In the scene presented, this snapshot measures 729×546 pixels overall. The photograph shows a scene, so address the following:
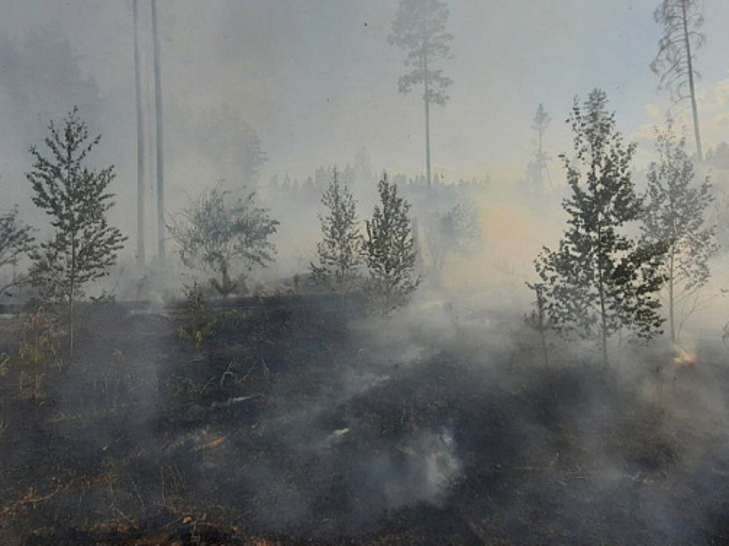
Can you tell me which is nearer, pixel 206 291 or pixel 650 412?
pixel 650 412

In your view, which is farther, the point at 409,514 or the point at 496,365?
the point at 496,365

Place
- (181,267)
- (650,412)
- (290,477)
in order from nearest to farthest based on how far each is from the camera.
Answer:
(290,477), (650,412), (181,267)

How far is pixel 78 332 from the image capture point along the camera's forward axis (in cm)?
1436

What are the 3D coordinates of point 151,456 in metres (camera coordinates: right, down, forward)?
(-4.12, 3.53, 7.94)

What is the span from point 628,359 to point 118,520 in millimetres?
14161

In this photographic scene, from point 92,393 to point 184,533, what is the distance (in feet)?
19.9

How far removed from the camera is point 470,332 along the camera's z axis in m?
16.4

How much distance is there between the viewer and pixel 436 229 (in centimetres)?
3111

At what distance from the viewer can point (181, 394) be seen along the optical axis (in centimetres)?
1042

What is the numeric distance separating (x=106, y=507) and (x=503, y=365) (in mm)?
10766

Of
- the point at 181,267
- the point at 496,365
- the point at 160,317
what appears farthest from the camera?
the point at 181,267

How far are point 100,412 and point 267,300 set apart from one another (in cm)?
956

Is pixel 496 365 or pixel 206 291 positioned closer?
pixel 496 365

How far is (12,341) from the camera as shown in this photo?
13275 mm

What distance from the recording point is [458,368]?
1303 cm

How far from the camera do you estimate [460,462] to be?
28.7ft

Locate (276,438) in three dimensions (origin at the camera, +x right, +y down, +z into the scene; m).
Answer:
(-1.92, 3.48, 8.99)

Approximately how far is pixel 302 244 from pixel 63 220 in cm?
3236

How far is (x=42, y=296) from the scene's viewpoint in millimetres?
12085

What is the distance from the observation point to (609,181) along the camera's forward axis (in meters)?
11.2

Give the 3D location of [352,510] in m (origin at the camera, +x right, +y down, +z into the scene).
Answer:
(-0.24, 3.87, 7.09)

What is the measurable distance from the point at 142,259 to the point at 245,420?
69.3ft
